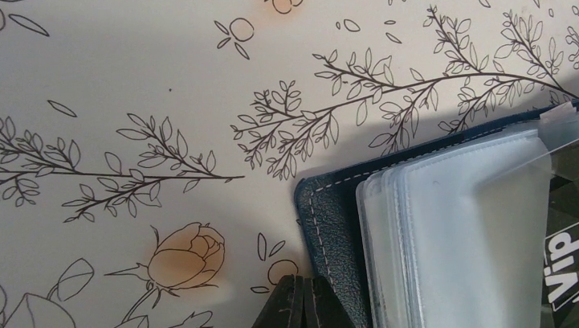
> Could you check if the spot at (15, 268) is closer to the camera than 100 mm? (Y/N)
Y
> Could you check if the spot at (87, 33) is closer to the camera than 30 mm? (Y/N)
N
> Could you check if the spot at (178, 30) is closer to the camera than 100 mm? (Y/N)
Y
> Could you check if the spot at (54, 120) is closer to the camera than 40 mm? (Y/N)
N
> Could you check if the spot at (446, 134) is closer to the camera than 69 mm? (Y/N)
N
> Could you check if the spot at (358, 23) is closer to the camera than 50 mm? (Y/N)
N
